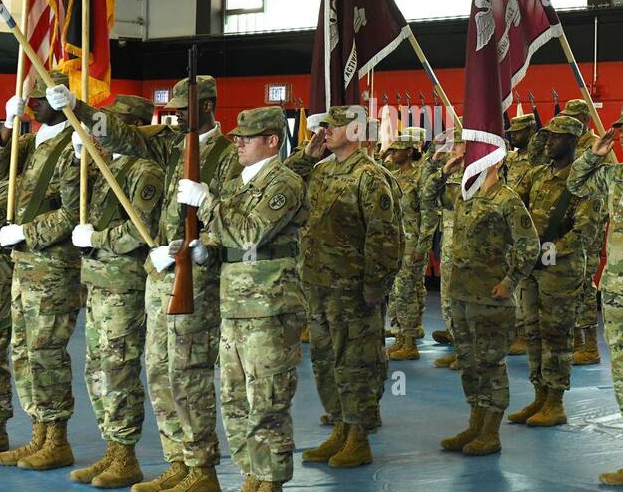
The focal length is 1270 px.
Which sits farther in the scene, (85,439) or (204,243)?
(85,439)

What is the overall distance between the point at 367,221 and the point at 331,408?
1.11 m

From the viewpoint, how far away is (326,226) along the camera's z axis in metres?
6.33

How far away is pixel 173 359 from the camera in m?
5.50

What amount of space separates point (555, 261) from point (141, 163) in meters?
2.88

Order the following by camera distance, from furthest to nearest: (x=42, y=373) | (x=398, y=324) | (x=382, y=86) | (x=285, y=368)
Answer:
(x=382, y=86)
(x=398, y=324)
(x=42, y=373)
(x=285, y=368)

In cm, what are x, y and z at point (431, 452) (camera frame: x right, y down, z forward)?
(63, 108, 667)

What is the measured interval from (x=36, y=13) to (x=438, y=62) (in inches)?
384

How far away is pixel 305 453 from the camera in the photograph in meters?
6.49

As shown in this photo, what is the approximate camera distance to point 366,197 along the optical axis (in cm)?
620

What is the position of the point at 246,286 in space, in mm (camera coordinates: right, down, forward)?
(-260, 162, 5131)

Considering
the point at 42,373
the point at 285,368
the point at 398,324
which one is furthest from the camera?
the point at 398,324

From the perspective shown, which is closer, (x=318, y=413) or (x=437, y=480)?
(x=437, y=480)

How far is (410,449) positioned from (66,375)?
72.3 inches

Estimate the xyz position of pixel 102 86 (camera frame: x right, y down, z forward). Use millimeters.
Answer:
(-1047, -803, 6420)

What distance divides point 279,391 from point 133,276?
104cm

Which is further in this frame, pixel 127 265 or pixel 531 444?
pixel 531 444

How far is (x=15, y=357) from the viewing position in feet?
20.5

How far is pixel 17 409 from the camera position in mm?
7758

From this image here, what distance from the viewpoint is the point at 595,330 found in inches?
408

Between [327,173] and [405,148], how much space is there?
4212mm

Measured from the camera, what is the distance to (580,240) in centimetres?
766

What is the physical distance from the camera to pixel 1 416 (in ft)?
21.5
